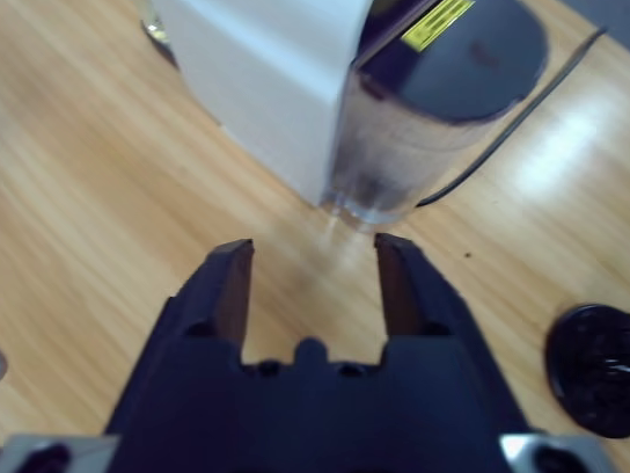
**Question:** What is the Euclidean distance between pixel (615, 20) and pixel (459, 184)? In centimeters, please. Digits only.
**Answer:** 192.6

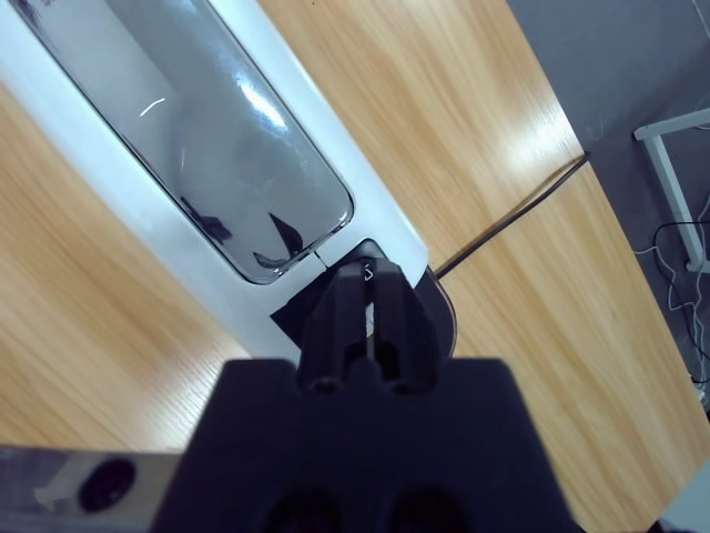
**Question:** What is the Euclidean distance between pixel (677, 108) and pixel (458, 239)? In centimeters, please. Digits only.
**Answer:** 184.6

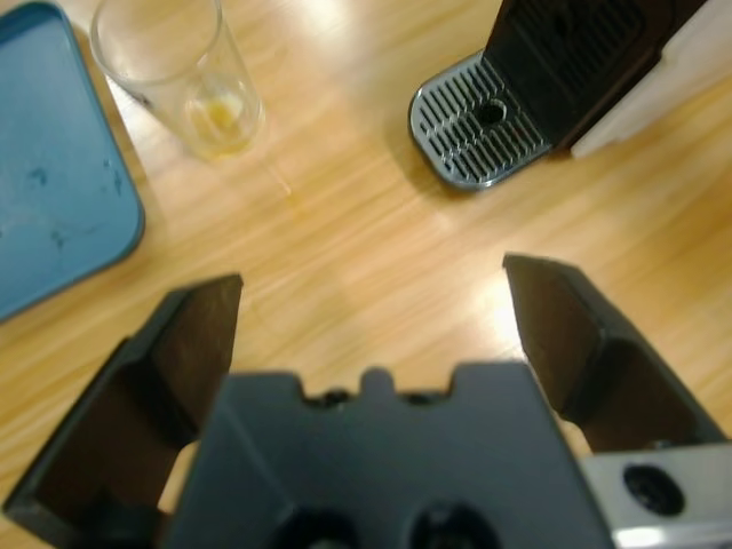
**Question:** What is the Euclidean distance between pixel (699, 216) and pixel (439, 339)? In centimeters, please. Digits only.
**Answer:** 21.0

